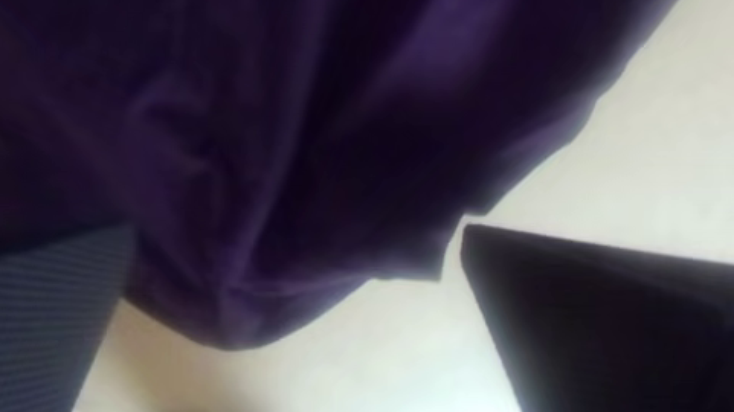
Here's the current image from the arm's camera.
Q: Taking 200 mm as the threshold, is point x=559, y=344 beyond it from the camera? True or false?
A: False.
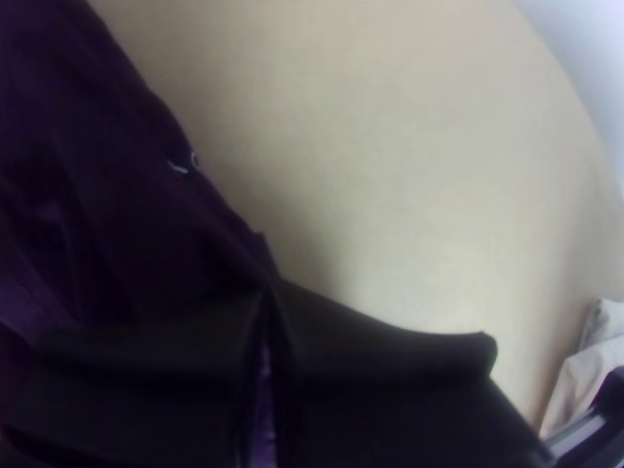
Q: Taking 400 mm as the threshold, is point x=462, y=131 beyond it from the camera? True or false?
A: False.
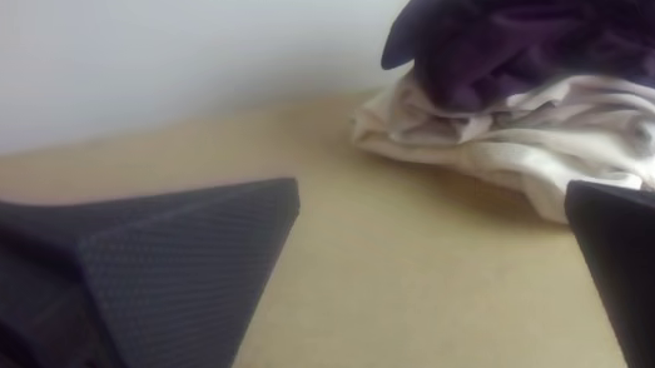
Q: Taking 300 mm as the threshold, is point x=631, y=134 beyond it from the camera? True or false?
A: False.
